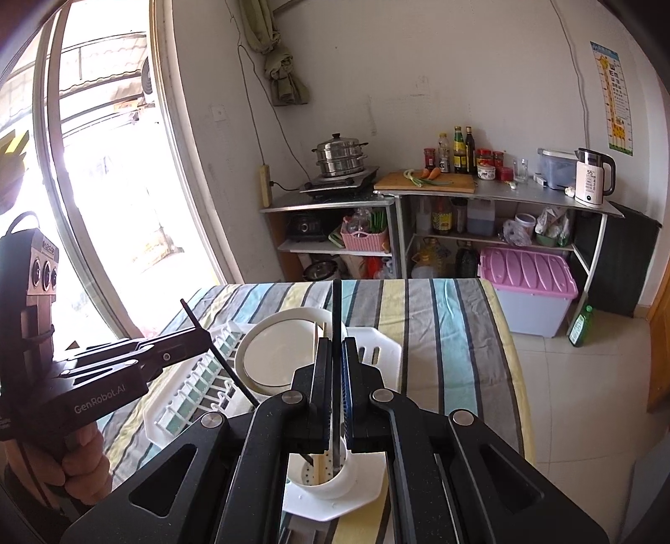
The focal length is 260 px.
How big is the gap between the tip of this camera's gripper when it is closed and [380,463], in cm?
19.2

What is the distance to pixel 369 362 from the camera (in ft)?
1.18

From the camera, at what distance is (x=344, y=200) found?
113.8 cm

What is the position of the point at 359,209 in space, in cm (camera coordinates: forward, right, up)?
(121.4, 13.0, 34.8)

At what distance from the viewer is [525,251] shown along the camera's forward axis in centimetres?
112.5

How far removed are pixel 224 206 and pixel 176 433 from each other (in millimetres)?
1095

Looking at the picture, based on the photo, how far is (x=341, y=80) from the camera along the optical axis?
1.19 m

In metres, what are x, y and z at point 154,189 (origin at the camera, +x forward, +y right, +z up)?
(2.422, -2.157, 1.100)

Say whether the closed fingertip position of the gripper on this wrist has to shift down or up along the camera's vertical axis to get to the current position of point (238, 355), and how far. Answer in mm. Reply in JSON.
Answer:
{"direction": "down", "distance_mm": 66}

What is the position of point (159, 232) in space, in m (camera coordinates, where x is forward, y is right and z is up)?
(3.142, -2.569, 0.717)

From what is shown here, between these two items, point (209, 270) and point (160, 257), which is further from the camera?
point (160, 257)

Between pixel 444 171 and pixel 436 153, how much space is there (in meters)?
0.12

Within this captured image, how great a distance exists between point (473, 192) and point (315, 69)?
1.20 meters

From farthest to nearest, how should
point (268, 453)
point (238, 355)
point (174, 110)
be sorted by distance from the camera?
point (174, 110) > point (238, 355) > point (268, 453)

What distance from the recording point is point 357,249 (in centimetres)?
126.8

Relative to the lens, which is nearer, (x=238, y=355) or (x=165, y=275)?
(x=238, y=355)

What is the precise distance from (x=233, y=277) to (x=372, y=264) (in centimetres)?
80.8

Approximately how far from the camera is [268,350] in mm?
342

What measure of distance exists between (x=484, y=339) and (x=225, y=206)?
47.39 inches

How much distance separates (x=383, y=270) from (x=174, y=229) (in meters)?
2.80

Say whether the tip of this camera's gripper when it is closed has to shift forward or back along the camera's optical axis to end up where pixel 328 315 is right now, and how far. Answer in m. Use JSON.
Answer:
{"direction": "forward", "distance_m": 0.229}

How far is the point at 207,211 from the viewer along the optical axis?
1.15 m

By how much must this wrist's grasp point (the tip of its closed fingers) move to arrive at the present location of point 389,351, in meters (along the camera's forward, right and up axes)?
(0.235, 0.081, -0.068)

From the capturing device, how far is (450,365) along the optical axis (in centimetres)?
33.0

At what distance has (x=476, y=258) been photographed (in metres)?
1.32

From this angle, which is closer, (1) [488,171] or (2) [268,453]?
(2) [268,453]

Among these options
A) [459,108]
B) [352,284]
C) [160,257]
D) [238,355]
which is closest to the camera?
[238,355]
